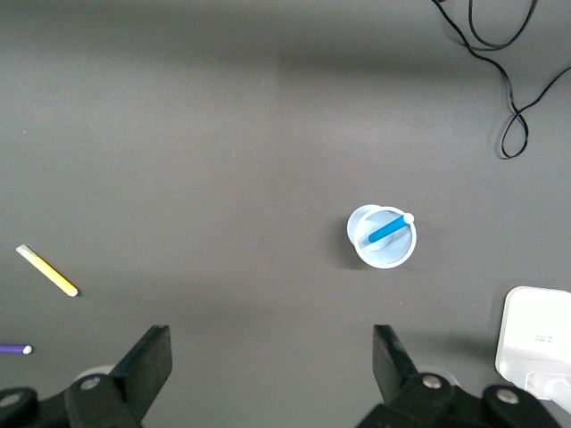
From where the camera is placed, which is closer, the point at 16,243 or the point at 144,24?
the point at 144,24

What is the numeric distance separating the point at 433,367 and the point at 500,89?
0.491m

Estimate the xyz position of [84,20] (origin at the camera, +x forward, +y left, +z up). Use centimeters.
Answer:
(58.0, 34.5, 33.0)

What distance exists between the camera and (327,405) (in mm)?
629

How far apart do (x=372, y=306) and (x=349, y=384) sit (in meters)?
0.153

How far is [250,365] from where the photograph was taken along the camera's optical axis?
24.75 inches

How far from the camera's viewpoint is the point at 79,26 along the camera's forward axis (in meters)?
0.581

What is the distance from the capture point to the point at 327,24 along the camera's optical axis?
1.849 ft

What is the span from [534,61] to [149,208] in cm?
68.9

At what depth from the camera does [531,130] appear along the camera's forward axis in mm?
565

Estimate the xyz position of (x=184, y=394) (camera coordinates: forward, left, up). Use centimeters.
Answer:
(64.0, 19.3, -33.5)

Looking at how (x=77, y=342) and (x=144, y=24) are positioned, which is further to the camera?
(x=77, y=342)

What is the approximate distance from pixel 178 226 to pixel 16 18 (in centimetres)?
44.7

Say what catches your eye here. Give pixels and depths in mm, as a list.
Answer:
- cup [392, 257]: 524 mm
- marker [384, 230]: 514 mm

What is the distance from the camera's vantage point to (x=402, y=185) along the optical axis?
58.5cm

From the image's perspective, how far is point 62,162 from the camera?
1.990ft

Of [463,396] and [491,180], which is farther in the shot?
[491,180]

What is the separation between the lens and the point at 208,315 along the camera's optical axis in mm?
623
